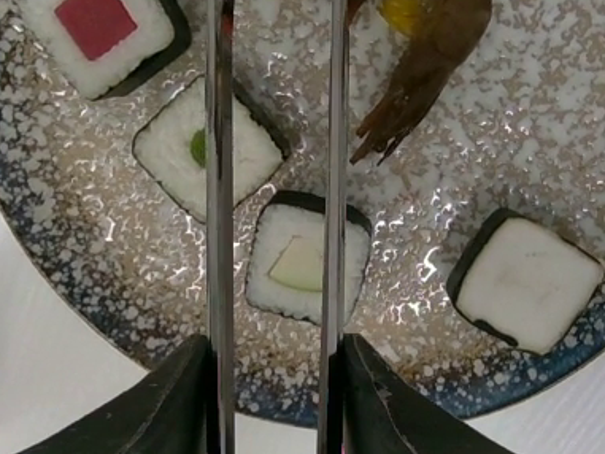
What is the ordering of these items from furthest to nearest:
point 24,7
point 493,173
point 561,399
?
point 561,399 → point 493,173 → point 24,7

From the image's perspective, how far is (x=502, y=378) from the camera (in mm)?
237

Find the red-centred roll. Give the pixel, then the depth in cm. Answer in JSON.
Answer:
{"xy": [105, 15], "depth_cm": 20.3}

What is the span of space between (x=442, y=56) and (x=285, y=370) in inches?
5.24

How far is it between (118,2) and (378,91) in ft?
0.302

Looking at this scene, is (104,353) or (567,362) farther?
(104,353)

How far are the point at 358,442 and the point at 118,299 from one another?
16.1cm

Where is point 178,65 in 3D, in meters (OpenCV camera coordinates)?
(-0.045, -0.058, 0.228)

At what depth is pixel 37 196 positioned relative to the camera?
23.9 centimetres

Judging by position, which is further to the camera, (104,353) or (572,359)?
(104,353)

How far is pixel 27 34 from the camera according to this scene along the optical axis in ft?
0.748

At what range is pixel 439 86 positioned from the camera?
0.715 ft

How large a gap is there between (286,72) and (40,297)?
0.143 metres

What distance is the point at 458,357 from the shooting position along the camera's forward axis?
242 millimetres

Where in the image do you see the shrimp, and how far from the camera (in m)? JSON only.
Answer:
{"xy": [426, 18], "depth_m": 0.212}

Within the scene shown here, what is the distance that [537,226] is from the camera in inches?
8.22

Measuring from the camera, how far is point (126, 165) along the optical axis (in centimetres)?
24.0

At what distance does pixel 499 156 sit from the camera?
225mm

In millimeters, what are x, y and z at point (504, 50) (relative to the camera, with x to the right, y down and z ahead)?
(69, -60, 216)
